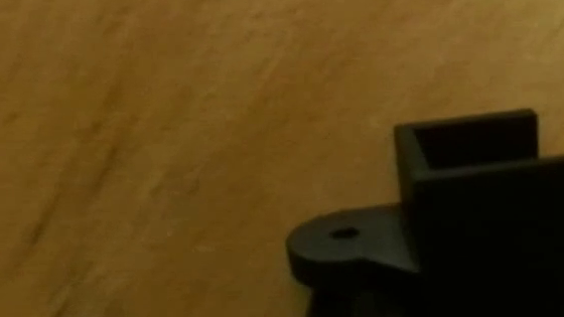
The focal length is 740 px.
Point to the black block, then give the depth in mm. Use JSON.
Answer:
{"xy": [499, 286], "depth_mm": 129}

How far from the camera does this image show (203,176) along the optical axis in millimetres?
161

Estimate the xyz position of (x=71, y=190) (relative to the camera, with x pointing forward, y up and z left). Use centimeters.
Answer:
(16.3, -0.7, 4.3)

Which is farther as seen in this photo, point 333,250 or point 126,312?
point 126,312

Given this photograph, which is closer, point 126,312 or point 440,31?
point 440,31

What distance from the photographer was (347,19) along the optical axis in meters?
0.149

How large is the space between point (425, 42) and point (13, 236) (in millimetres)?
95

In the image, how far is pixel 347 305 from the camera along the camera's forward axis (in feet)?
0.470

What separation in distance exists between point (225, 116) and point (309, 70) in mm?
20

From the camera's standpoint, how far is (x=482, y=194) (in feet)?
0.408

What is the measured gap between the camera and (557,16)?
5.78 inches

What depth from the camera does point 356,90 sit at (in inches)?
6.05

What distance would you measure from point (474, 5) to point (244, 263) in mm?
75

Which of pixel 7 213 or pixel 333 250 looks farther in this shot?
pixel 7 213

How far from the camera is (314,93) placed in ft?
0.506

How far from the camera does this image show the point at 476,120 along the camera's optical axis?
0.465ft

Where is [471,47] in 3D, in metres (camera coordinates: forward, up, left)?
(0.150, 0.023, -0.039)
